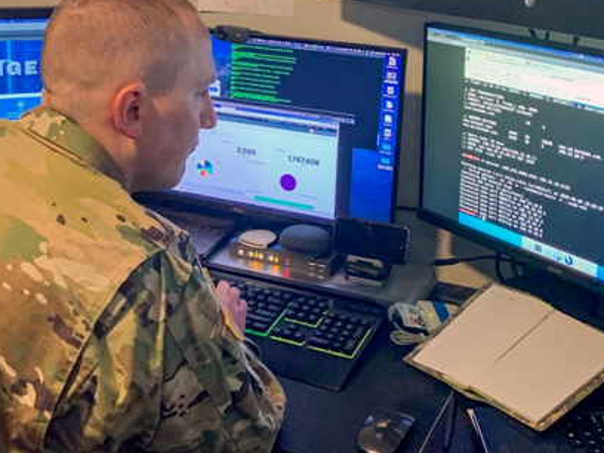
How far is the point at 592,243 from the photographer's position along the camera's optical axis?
1217mm

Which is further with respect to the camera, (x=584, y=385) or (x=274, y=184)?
(x=274, y=184)

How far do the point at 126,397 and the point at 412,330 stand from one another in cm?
55

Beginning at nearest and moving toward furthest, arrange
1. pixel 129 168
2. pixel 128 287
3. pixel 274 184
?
pixel 128 287 → pixel 129 168 → pixel 274 184

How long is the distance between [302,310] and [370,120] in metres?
0.34

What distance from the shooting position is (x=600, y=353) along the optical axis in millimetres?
1165

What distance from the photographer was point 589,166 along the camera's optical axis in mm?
1184

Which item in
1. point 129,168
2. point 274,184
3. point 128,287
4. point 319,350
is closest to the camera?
point 128,287

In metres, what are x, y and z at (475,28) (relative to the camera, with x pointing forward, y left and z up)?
(1.26, -0.26, 0.30)

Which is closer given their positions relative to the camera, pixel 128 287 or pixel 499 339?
pixel 128 287

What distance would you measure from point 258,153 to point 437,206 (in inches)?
13.0

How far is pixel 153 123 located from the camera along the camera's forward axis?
104 centimetres

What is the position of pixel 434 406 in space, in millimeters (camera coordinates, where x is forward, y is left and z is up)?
(1150, -182, -247)

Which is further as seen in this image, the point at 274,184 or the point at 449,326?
the point at 274,184

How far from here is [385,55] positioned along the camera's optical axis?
1379 mm

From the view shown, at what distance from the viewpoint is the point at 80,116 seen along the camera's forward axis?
1.02 metres

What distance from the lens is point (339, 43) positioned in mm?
1407

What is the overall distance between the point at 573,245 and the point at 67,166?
0.73m

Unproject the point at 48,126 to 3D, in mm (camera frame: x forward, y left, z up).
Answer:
(993, 292, 115)

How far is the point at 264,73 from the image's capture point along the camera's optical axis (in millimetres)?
1486

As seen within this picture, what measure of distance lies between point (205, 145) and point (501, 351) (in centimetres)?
66

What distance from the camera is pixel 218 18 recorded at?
1631 millimetres

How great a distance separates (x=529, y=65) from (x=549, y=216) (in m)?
0.23
